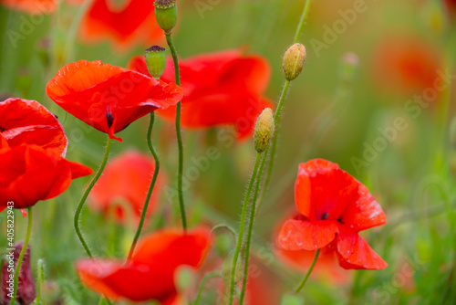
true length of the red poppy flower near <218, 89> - 8.0 cm.
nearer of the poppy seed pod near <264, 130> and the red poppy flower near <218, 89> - The poppy seed pod.
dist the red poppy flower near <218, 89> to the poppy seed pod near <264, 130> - 16.2 cm.
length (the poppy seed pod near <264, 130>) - 1.7 cm.
